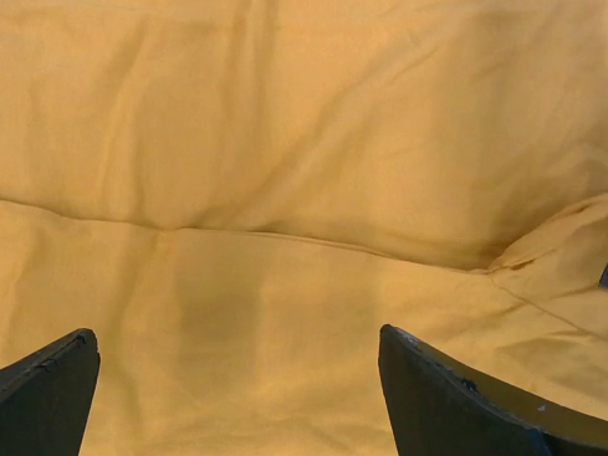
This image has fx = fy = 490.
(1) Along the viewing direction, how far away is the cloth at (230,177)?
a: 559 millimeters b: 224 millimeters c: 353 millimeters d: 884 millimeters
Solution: b
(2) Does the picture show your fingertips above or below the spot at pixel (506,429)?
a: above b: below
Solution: a
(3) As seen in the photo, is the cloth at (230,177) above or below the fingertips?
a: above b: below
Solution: a
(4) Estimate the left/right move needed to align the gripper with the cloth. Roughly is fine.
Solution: 3 millimeters left
